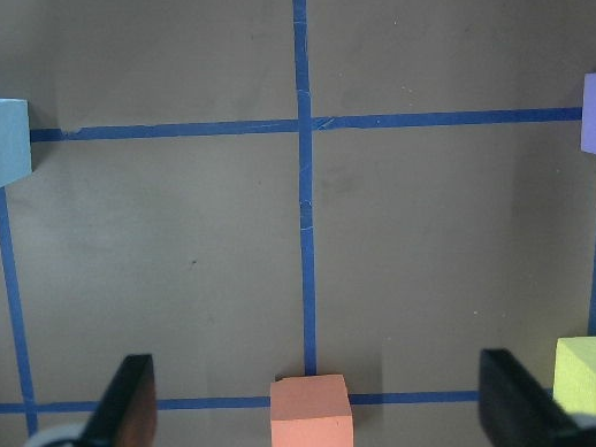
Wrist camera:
**How far is the block seen at (311, 407) in front of your fingers, counting only the gripper's forward direction? I need it in inches. Reply in plain English.**
The block seen at (311, 407): 9 inches.

**up or down in the picture so the gripper points at the block seen at (311, 407)
Reply in plain English.**
I'd say down.

